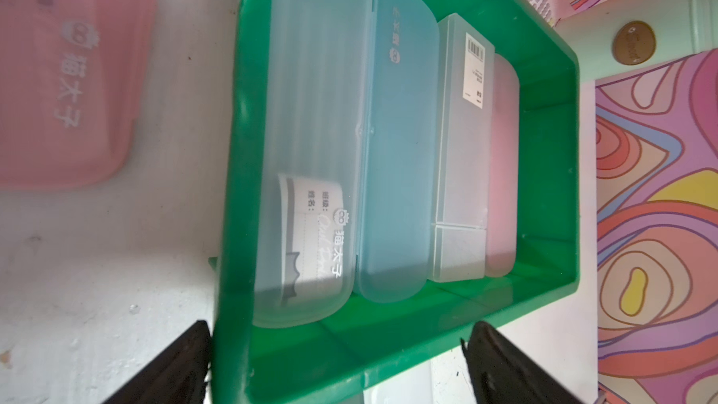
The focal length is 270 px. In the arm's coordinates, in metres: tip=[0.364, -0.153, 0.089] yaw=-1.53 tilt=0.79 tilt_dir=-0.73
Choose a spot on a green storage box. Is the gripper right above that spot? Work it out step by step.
Green storage box: at (409, 347)
Where the gripper would land: (265, 284)
Error right in the picture ≈ 0.056 m
Error up in the picture ≈ -0.026 m
Picture right, in the arm's axes = (cos(yaw), sin(yaw)) = (cos(-1.53), sin(-1.53)) = (0.041, -0.999)
Picture up, in the arm's axes = (-sin(yaw), cos(yaw)) = (0.999, 0.041)
Move = error right · picture right + error up · picture up = 0.056 · (0.041, -0.999) + (-0.026) · (0.999, 0.041) = (-0.024, -0.057) m
Target = tip + move = (0.364, -0.153) + (-0.024, -0.057) = (0.340, -0.210) m
Length of the move = √((-0.024)² + (-0.057)²) = 0.062 m
Lined up (within 0.02 m)? 0.062 ≥ 0.02, so no
